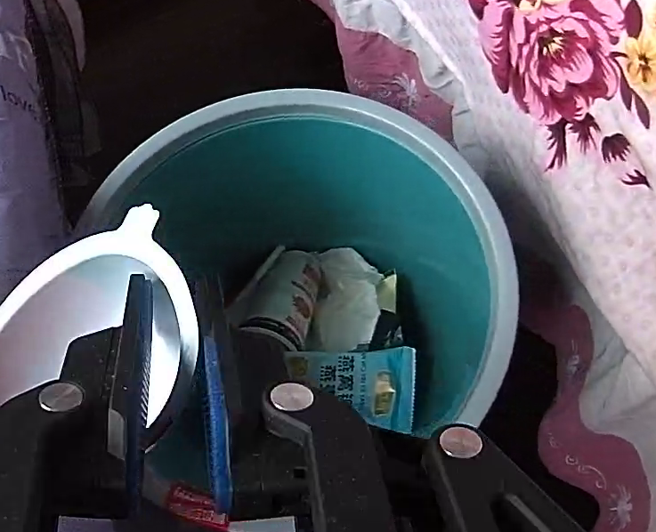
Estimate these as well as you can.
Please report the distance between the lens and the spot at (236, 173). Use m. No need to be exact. 0.34 m.
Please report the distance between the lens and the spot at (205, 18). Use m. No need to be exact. 0.96 m.
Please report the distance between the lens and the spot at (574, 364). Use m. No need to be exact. 0.44 m.
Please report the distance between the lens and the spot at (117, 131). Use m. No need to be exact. 0.88 m.
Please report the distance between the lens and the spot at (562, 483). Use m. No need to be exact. 0.48 m.
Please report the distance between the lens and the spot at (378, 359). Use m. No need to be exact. 0.37 m.
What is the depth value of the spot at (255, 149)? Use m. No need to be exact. 0.32 m.
